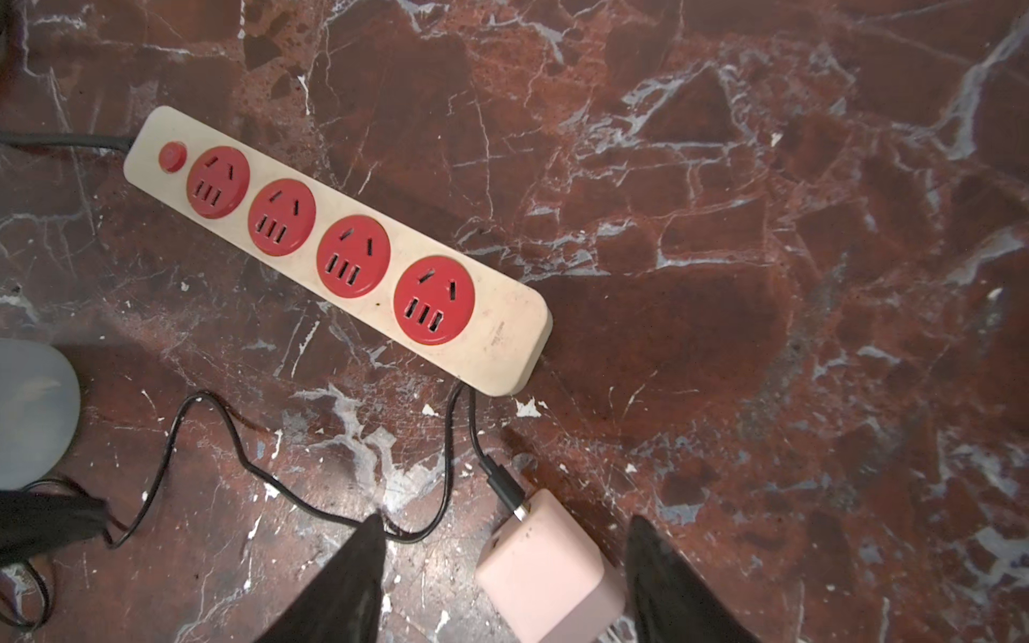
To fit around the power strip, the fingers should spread 0.05m.
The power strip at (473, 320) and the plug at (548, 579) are 0.10m apart.
